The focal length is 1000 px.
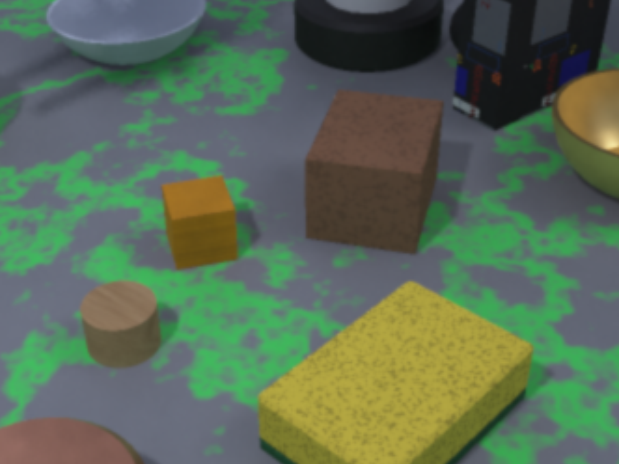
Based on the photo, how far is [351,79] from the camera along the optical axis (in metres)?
0.675

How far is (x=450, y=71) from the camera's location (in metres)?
0.682

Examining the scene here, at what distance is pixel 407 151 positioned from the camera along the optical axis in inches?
19.88

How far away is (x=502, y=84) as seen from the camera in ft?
1.968

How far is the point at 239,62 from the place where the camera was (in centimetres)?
69.6

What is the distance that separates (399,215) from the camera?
1.665 feet
